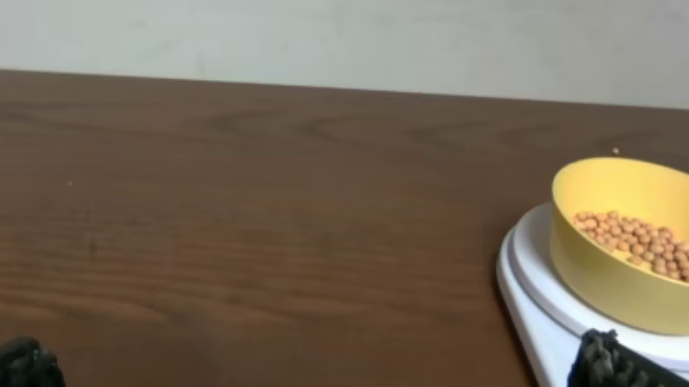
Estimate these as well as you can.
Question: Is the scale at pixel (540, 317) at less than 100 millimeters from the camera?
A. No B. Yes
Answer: A

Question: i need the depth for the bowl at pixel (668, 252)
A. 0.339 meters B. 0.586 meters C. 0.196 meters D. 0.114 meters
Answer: A

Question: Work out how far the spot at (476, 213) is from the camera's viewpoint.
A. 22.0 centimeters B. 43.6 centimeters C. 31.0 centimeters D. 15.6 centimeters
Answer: B

